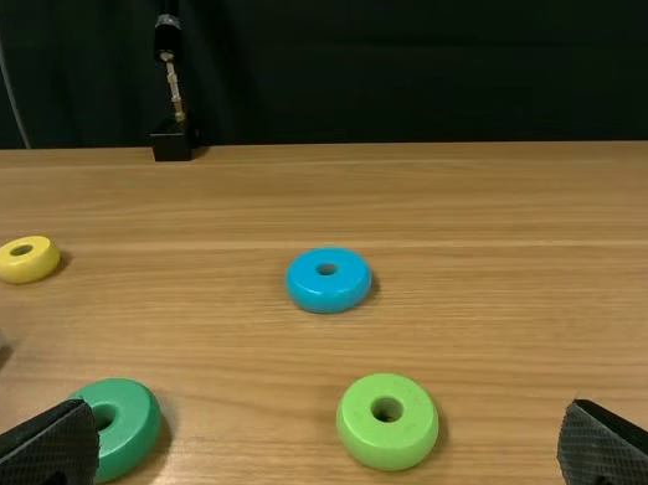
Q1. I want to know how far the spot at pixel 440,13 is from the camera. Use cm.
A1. Somewhere near 61.6 cm.

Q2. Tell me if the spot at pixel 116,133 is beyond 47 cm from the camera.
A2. yes

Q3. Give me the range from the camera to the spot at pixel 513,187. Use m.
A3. It's roughly 0.496 m from the lens.

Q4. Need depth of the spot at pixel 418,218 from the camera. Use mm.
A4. Maybe 452 mm.

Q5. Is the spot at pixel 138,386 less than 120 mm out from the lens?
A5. no

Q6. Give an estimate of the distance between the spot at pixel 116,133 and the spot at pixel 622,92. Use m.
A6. It comes to 0.718 m.

